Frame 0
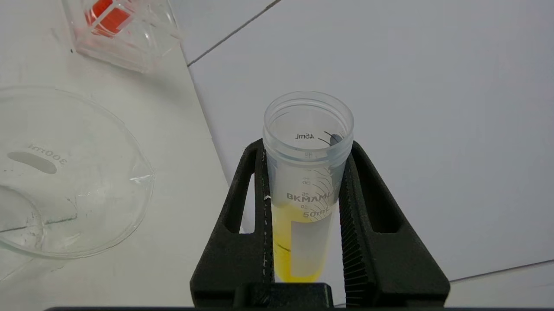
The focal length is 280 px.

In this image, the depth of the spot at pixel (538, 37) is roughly 27 centimeters.
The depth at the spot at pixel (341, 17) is 34 centimeters.
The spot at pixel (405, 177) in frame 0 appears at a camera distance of 32 centimeters.
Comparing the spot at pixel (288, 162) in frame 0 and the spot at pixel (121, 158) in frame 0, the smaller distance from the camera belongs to the spot at pixel (288, 162) in frame 0.
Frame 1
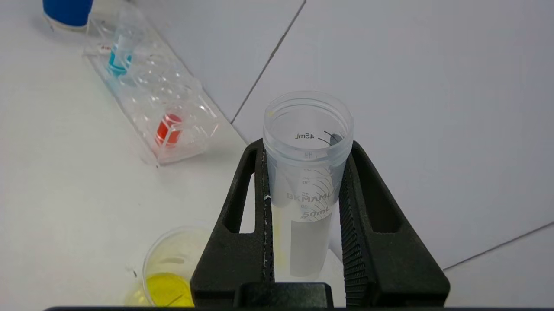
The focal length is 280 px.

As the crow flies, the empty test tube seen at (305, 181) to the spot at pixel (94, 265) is 25 centimeters.
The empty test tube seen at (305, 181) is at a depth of 15 centimeters.
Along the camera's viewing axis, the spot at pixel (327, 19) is 38 centimeters out.
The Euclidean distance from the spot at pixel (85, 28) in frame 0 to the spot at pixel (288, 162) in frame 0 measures 29 centimeters.
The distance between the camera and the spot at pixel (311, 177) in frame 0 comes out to 11 centimeters.
